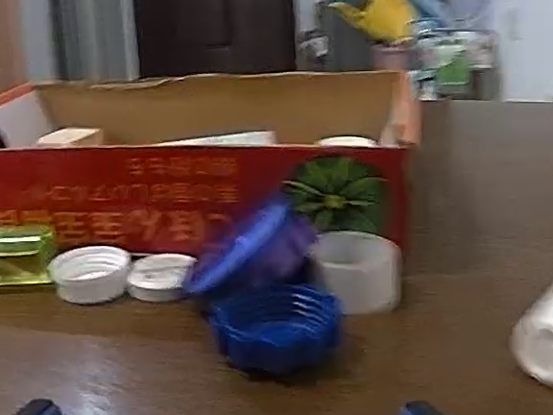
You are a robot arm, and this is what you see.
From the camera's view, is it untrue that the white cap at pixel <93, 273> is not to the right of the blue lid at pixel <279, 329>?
no
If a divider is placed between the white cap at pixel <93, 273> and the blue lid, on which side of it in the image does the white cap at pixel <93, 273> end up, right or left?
left
